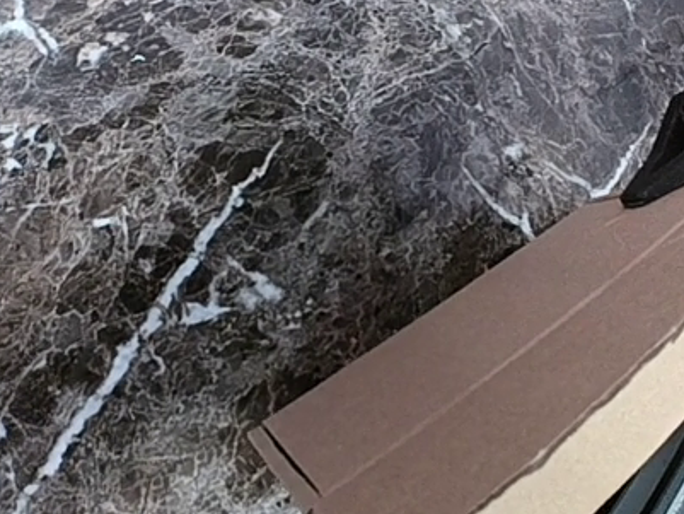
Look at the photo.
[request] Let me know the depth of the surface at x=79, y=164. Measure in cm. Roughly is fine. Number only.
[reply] 23
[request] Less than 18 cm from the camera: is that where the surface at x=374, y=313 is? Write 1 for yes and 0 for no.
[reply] 0
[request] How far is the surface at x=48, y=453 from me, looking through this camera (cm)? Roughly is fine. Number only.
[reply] 20
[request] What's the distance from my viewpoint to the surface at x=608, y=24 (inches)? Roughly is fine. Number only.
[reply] 15
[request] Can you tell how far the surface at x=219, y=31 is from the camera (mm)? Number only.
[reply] 269
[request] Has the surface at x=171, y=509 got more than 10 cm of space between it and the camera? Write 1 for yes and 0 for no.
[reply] 1
